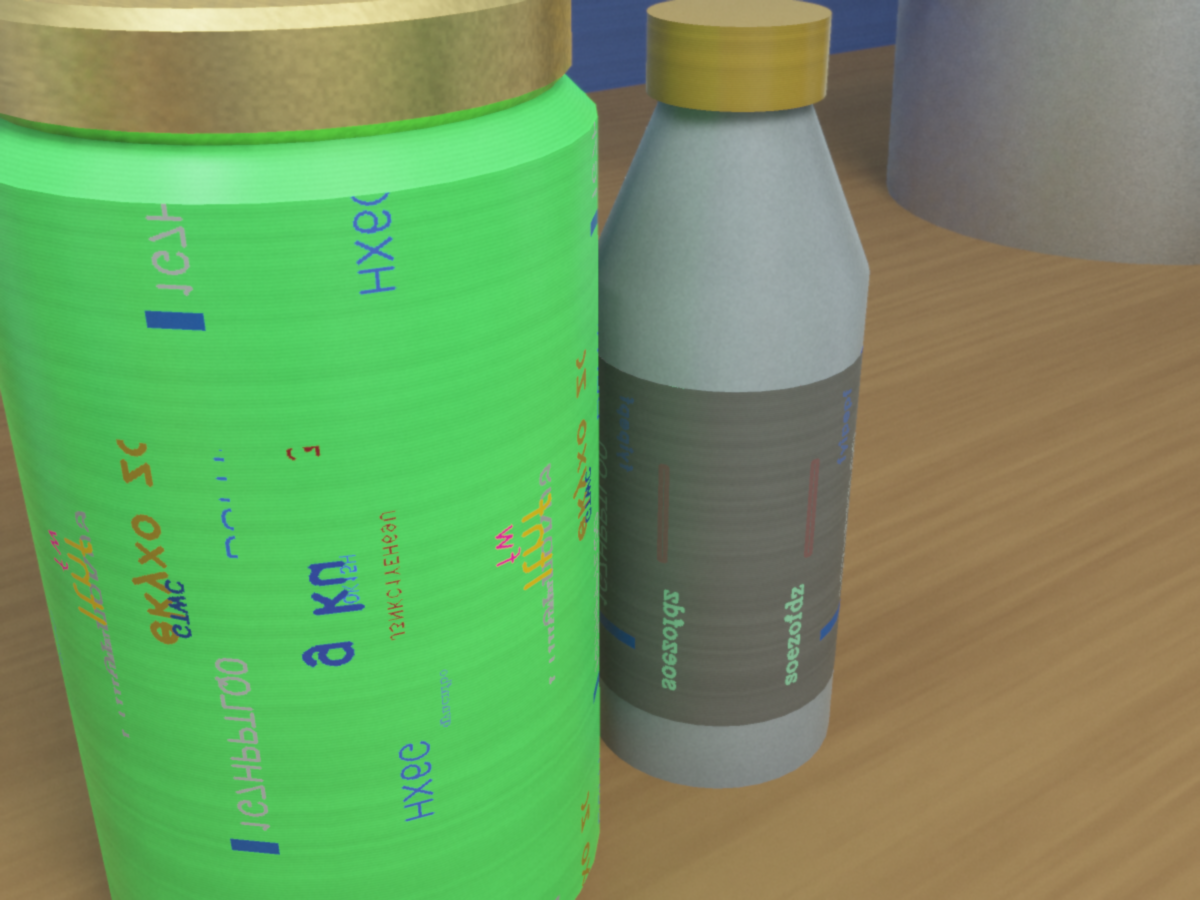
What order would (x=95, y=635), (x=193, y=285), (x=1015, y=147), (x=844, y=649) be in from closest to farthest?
(x=193, y=285) → (x=95, y=635) → (x=844, y=649) → (x=1015, y=147)

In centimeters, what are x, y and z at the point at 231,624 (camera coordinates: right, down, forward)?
(-4.8, 2.3, 17.7)

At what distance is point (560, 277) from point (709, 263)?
47mm

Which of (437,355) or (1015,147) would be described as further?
(1015,147)

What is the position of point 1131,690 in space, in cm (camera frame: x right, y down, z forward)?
(11.4, 5.1, 29.3)

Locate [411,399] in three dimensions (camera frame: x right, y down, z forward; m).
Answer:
(-0.023, -0.006, 0.168)

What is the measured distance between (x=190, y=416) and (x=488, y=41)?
0.186 feet

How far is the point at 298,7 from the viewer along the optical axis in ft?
0.488

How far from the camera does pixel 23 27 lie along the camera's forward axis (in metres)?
0.152

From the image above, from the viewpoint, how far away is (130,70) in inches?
5.87

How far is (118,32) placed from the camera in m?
0.147

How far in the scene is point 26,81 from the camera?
0.155m

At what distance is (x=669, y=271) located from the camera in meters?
0.223

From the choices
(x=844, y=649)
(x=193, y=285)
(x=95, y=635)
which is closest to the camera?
(x=193, y=285)

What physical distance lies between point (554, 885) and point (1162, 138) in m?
0.412

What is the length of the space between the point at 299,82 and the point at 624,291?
88 millimetres

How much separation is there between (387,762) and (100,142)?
0.090 meters

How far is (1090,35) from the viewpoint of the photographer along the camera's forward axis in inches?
20.02

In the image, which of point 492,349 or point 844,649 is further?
point 844,649

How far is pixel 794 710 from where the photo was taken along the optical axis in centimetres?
26.2

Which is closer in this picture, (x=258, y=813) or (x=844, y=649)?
(x=258, y=813)

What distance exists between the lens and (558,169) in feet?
0.569

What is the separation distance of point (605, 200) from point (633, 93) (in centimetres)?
22.4
